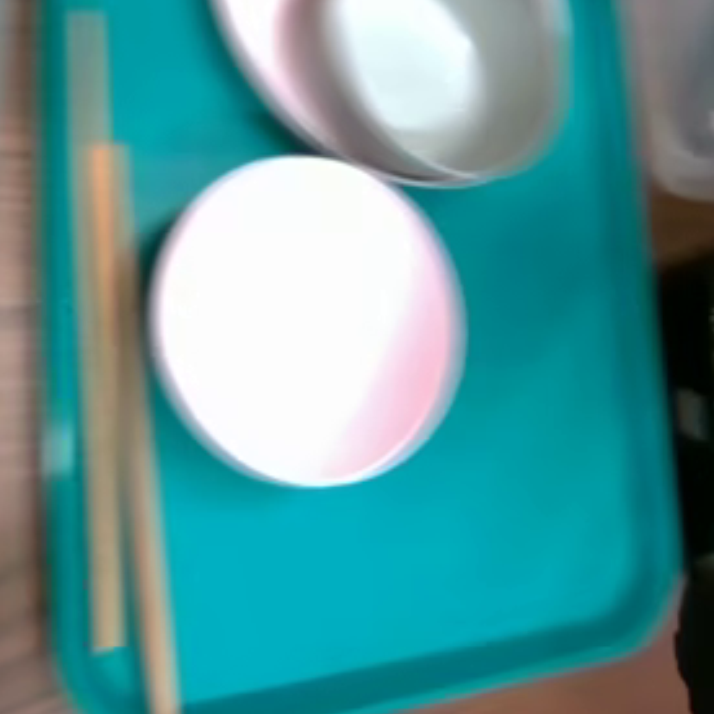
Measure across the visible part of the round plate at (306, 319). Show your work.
Real size ≈ 11.8 cm
Opposite edges: (306, 156), (306, 487)
Size in the image = 487 - 156 = 331 px
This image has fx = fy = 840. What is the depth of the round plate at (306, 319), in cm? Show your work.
Depth = focal length * real size / size in the image = 840 * 11.8 / 331 = 29.9 cm
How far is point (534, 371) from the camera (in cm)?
40.8
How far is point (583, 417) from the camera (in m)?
0.417
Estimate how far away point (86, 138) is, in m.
0.319
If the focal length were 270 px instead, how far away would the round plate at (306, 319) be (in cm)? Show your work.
Depth = focal length * real size / size in the image = 270 * 11.8 / 331 = 9.6 cm
